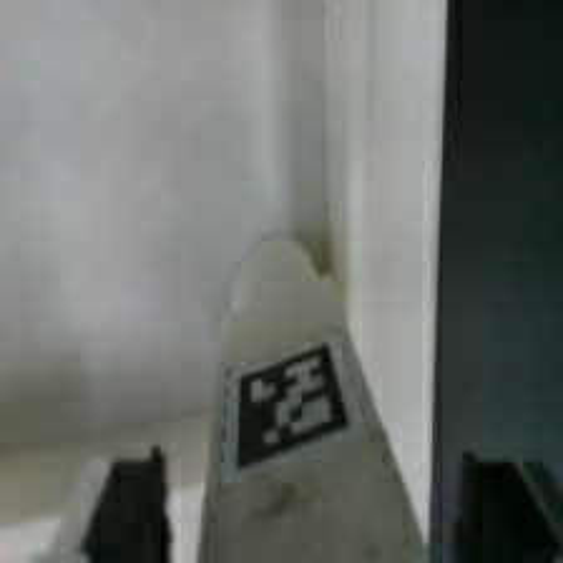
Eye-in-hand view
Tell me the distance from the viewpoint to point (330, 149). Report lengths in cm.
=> about 13.0 centimetres
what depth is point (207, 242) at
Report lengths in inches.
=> about 5.3 inches
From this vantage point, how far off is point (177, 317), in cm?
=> about 13.8 centimetres
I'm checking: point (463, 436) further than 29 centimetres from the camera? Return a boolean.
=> false
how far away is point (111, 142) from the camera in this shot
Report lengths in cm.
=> about 12.5 centimetres
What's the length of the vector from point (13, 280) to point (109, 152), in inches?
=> about 1.6 inches
